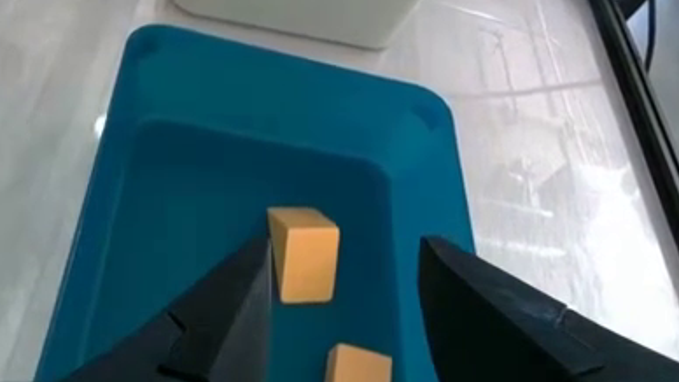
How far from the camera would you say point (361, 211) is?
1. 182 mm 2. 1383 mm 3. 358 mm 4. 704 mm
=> 3
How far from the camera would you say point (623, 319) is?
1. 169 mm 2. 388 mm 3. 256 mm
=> 2
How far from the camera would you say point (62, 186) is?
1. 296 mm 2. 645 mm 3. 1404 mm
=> 1
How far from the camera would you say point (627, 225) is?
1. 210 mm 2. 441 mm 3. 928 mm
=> 2
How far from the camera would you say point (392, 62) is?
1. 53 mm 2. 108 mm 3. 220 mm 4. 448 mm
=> 4
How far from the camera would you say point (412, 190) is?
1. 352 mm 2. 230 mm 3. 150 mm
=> 1
